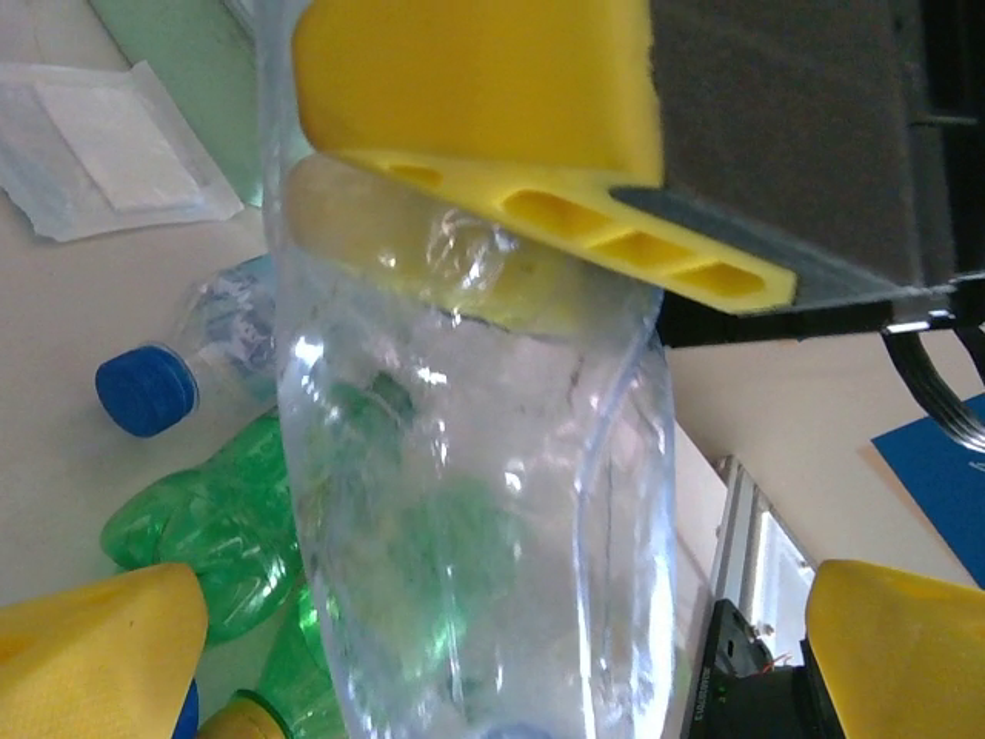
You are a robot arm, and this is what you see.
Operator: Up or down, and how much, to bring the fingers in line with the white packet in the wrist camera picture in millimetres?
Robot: up: 39 mm
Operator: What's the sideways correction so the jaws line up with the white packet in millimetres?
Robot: left: 197 mm
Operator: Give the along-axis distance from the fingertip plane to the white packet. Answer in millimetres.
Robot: 241 mm
